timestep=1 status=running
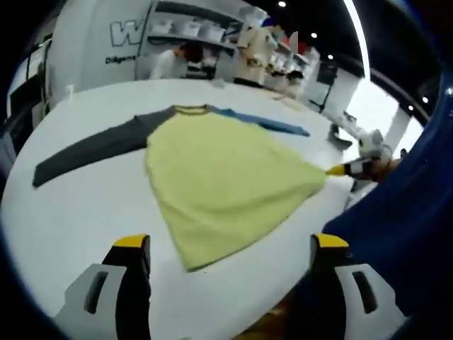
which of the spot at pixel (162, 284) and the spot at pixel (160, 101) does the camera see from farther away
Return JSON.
{"result": "spot at pixel (160, 101)"}
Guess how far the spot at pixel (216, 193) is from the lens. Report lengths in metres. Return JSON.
{"result_m": 0.226}
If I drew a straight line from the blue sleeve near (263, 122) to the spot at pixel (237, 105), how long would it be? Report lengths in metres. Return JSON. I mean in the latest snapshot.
{"result_m": 0.194}
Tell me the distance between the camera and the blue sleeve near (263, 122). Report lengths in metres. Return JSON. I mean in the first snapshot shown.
{"result_m": 0.517}
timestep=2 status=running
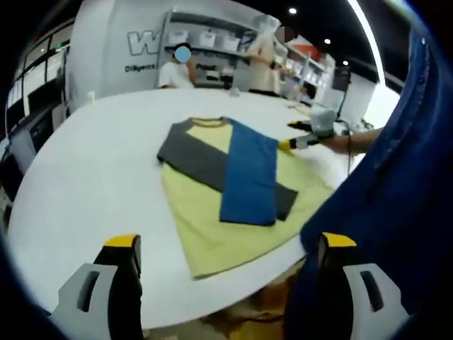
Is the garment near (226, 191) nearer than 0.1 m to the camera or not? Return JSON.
{"result": false}
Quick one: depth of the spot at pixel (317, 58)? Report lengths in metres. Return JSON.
{"result_m": 3.037}
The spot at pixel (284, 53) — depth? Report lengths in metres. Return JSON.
{"result_m": 1.176}
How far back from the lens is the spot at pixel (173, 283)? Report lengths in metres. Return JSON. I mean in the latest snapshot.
{"result_m": 0.128}
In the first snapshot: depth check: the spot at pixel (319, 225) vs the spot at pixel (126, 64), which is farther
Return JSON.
{"result": "spot at pixel (126, 64)"}
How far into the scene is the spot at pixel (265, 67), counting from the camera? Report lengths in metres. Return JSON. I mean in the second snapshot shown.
{"result_m": 1.249}
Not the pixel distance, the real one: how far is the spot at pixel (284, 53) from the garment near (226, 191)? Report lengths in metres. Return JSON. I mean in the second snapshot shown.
{"result_m": 1.693}
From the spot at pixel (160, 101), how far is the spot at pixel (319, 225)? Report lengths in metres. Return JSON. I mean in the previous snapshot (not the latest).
{"result_m": 0.614}
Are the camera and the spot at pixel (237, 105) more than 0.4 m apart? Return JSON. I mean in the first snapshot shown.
{"result": true}
